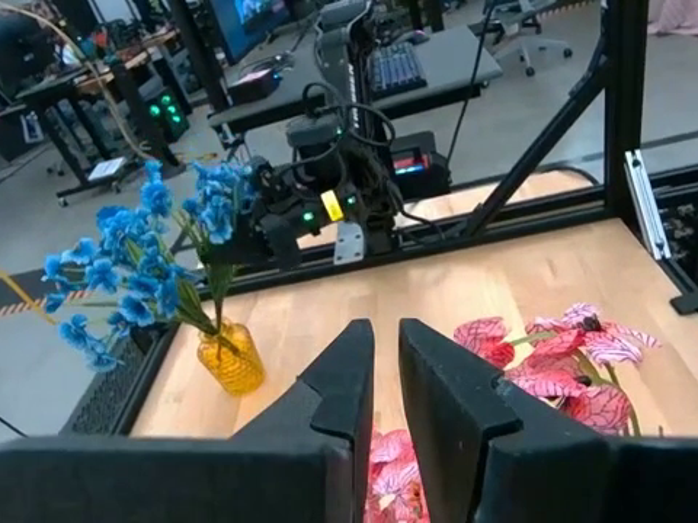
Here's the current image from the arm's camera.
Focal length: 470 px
Which sits in front relative to the camera, point (x=118, y=317) or point (x=13, y=324)? Answer: Point (x=118, y=317)
At what distance from the camera does point (x=691, y=48) appear? Answer: 323.5 cm
Please determine how far apart point (x=349, y=58) and point (x=691, y=48) are. Answer: 368.5 cm
Is point (x=349, y=58) or is point (x=384, y=57) the farther one from the camera? Answer: Point (x=384, y=57)
Estimate how far from the lens point (x=335, y=164) is. Answer: 56.2 cm
So how far away from us is point (x=253, y=391) in this picture? Answer: 62.8 cm
How far does point (x=253, y=391) sit from point (x=335, y=164)? Answer: 31.7 cm
Measure point (x=384, y=57) to point (x=13, y=324), straight line. Answer: 266.3 cm
